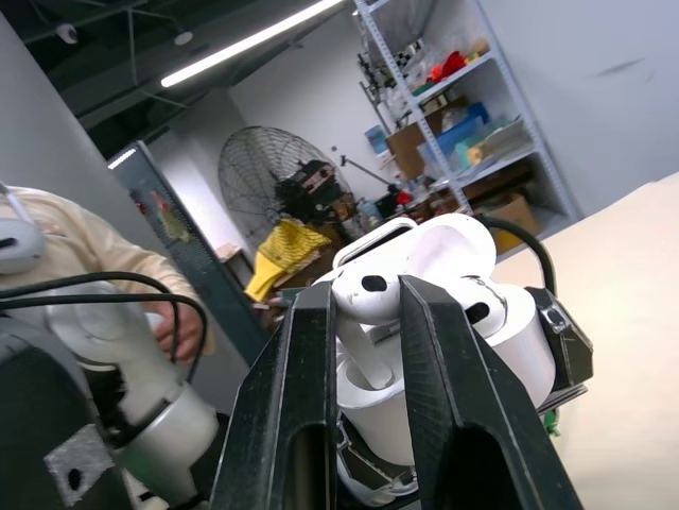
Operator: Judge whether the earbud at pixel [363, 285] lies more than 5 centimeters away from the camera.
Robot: yes
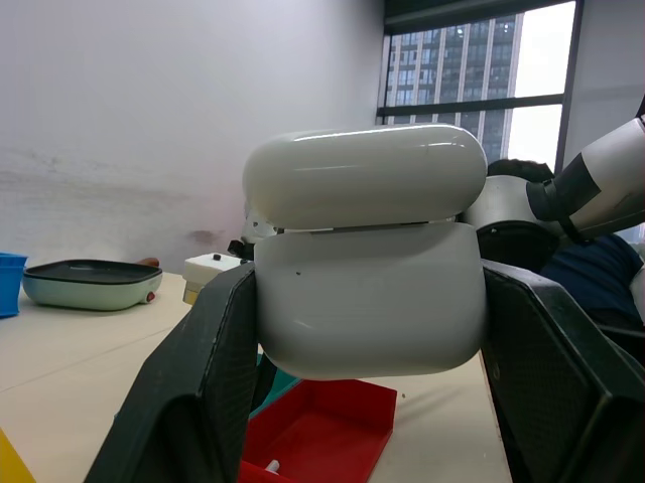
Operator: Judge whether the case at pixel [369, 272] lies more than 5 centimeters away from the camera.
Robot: yes
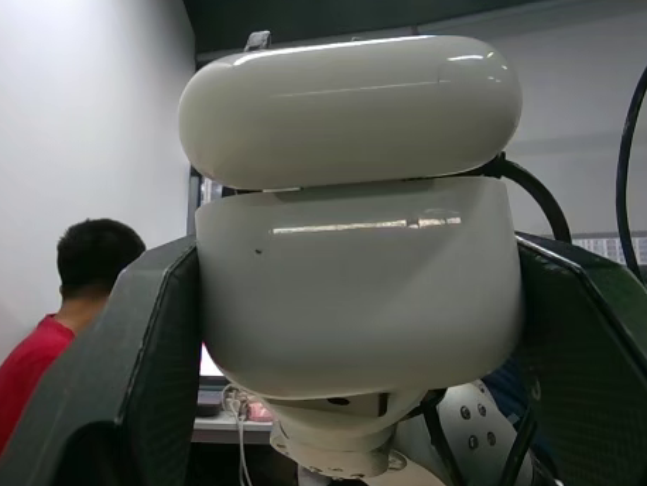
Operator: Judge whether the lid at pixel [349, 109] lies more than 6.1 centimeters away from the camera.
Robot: yes
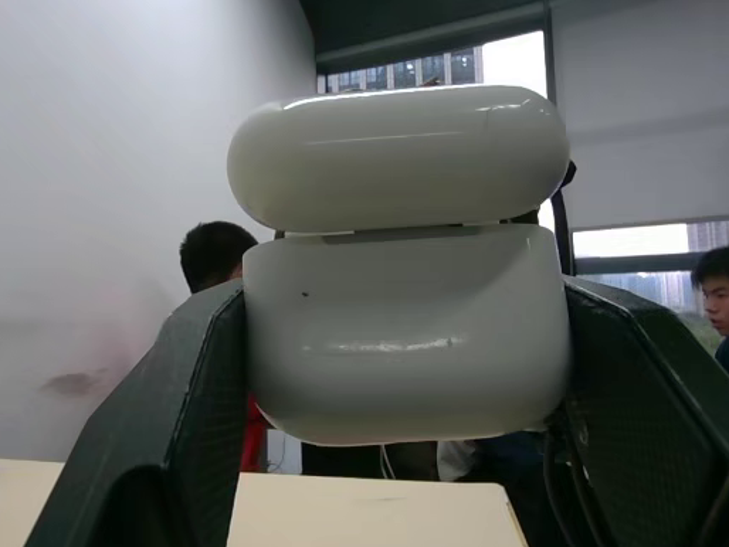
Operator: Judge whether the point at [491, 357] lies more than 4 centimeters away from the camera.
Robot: yes
